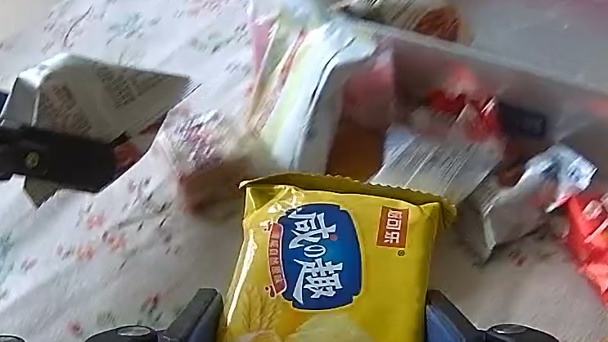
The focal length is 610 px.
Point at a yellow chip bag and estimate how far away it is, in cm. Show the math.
Pixel: (330, 299)
Edges: (226, 304), (422, 340)
Apparent size = sqrt((422 - 226)^2 + (340 - 304)^2) = 199 px
Real size: about 4.2 cm
Depth = focal length * real size / apparent size = 610 * 4.2 / 199 = 12.9 cm
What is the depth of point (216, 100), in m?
0.334
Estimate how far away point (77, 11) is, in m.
0.439
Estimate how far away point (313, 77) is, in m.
0.257
